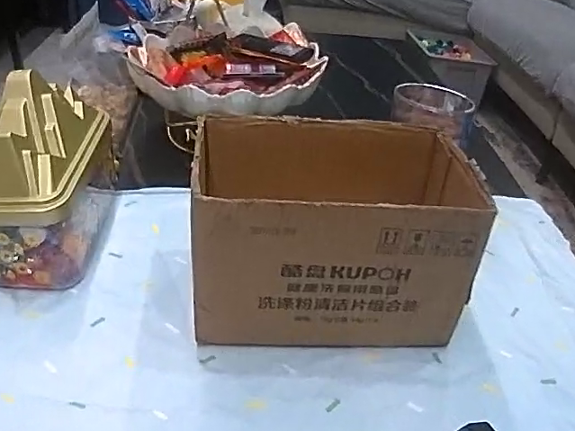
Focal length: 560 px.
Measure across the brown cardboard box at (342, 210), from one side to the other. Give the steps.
Physical size ~ 20.6 cm
Edges: (341, 344), (344, 121)
Apparent size = sqrt((344 - 341)**2 + (344 - 121)**2) = 223 px
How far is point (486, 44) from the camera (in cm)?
172.8
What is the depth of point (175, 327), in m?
0.501
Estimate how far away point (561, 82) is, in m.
1.236
